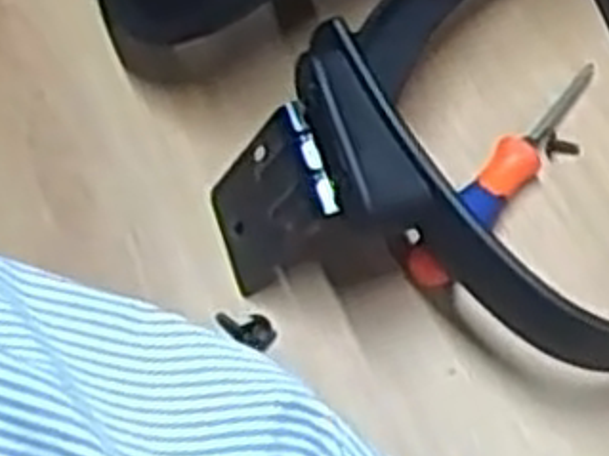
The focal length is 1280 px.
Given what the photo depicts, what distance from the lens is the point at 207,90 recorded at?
0.837m

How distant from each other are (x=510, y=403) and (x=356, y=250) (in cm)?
12.6

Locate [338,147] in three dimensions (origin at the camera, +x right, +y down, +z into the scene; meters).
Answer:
(0.019, -0.045, 0.709)

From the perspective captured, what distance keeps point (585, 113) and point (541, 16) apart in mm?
80

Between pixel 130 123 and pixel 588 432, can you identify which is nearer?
pixel 588 432

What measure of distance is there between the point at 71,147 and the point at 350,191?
24.8cm

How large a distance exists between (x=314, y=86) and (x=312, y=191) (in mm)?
60

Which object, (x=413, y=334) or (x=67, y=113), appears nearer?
(x=413, y=334)

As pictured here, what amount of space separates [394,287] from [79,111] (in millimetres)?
252

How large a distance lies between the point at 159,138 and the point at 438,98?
184 mm

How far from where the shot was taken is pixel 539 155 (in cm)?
78.5

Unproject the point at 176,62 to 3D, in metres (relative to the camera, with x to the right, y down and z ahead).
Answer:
(-0.084, -0.109, 0.836)

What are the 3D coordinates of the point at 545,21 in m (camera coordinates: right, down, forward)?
(0.160, -0.137, 0.833)

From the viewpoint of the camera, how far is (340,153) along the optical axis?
707mm

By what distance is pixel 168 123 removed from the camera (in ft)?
2.761

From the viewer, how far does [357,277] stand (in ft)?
2.507

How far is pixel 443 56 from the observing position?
0.839m

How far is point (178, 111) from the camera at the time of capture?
84.1cm

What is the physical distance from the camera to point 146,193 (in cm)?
85.1

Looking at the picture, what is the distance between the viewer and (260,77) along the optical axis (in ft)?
2.747
